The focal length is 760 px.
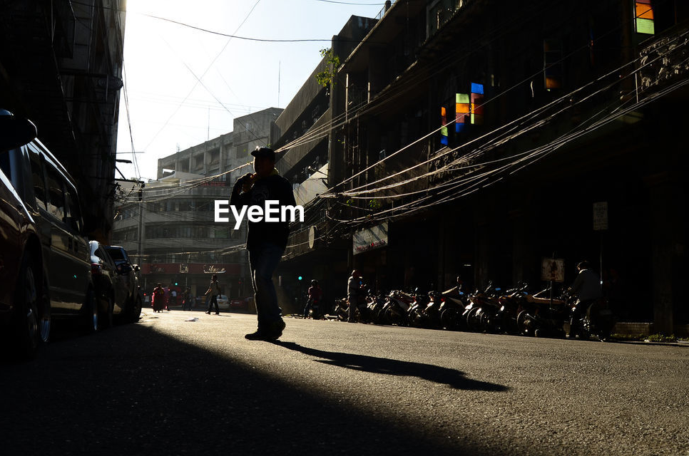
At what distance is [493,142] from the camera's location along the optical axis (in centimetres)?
2217

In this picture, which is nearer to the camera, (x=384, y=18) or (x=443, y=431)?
(x=443, y=431)

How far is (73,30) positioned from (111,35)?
16.2 m

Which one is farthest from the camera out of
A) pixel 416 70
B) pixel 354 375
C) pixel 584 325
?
pixel 416 70

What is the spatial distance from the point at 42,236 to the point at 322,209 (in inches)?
1501

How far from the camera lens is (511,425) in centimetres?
316

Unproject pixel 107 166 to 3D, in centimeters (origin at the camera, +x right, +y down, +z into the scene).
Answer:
(-1265, -329, 4000)

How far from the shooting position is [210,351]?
20.0 feet

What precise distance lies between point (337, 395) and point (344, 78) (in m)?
40.3

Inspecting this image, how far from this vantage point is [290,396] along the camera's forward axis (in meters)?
3.73

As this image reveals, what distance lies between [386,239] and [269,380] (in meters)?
28.2

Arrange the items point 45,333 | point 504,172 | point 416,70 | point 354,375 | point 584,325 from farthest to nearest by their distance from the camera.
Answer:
point 416,70 → point 504,172 → point 584,325 → point 45,333 → point 354,375

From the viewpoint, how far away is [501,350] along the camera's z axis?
7692 millimetres

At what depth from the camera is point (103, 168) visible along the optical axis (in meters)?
39.1

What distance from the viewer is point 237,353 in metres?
5.97

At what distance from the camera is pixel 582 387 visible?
452cm

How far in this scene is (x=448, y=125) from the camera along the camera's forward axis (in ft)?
85.0

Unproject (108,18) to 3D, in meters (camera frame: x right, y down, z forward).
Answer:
(-10.97, -9.77, 34.73)

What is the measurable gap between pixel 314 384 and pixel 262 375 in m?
0.44

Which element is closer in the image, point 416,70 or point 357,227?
point 416,70

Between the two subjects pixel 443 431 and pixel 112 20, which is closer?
pixel 443 431

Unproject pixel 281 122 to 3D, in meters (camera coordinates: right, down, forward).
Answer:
(-5.26, -8.76, 62.66)

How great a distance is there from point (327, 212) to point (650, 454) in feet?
125
